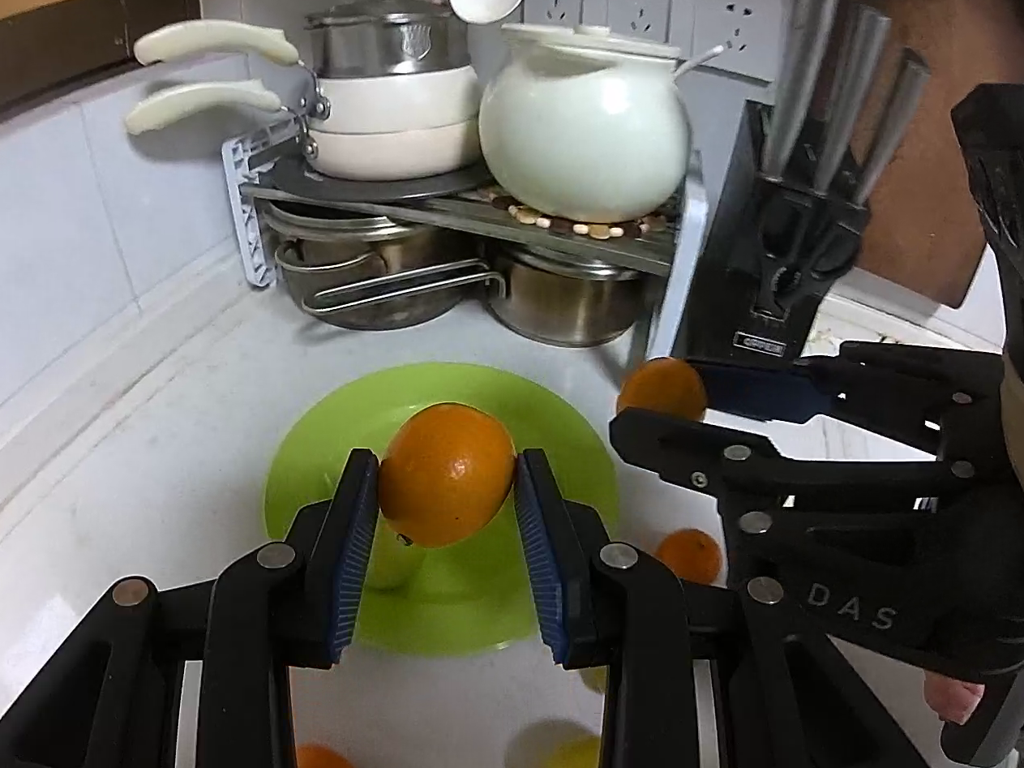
[request] When a scanner sweeps this picture from top to bottom, does it reach the black knife block @ column 751, row 302 later than the orange @ column 449, row 464?
[A] no [B] yes
[reply] [A]
[request] Using a heat-style depth colormap where near is light and far is dark, would the orange @ column 449, row 464 or the pale yellow-green fruit @ column 395, row 559 be the darker patch? Pick the pale yellow-green fruit @ column 395, row 559 or the orange @ column 449, row 464.
[A] the pale yellow-green fruit [B] the orange
[reply] [A]
[request] Working right-to-left across the frame, which of the black knife block @ column 751, row 302 and the orange @ column 449, row 464 gets handled last, the orange @ column 449, row 464 or the black knife block @ column 751, row 302?
[A] the orange [B] the black knife block
[reply] [A]
[request] To focus on the black knife block @ column 751, row 302 instead of the orange @ column 449, row 464, should a photographer set the lens farther or nearer?
[A] nearer [B] farther
[reply] [B]
[request] If the pale yellow-green fruit @ column 395, row 559 and the black knife block @ column 751, row 302 got mixed up and traded places, where would the pale yellow-green fruit @ column 395, row 559 sit relative to the black knife block @ column 751, row 302 afterward, left or right?
[A] left [B] right
[reply] [B]
